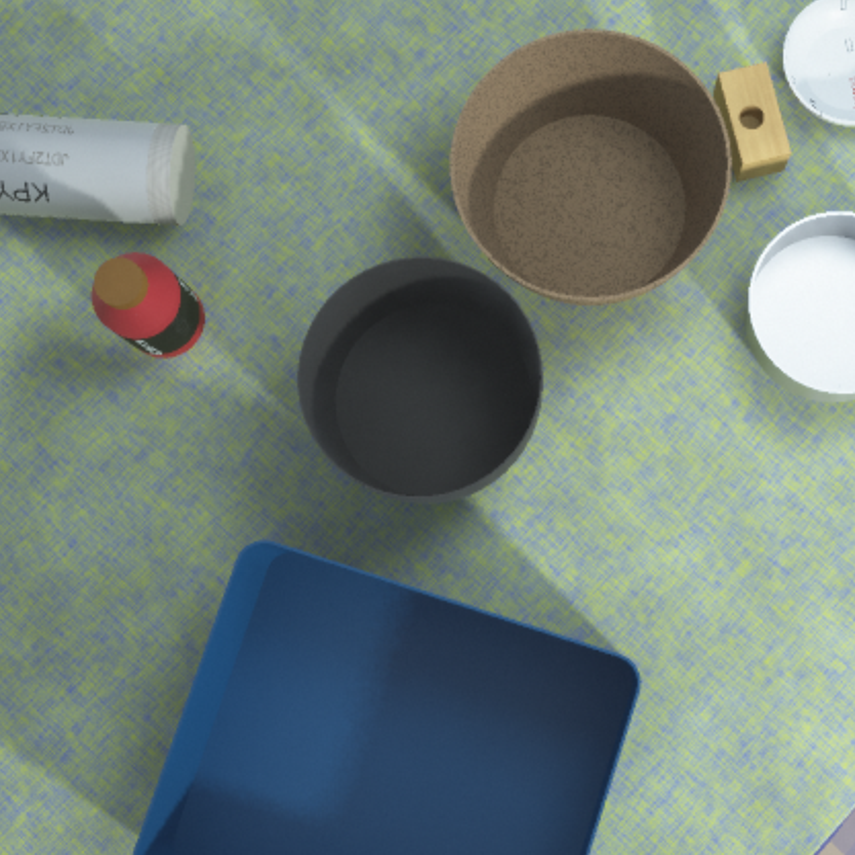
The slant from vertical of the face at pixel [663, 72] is 9°.
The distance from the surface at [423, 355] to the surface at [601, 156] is 18 cm.
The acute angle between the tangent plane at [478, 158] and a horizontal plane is 78°.
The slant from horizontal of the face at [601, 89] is 77°.
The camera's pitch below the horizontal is 81°.
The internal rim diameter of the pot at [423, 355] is 15 cm.
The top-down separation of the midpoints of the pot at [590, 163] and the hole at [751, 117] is 12 cm.
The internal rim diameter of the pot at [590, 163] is 17 cm.
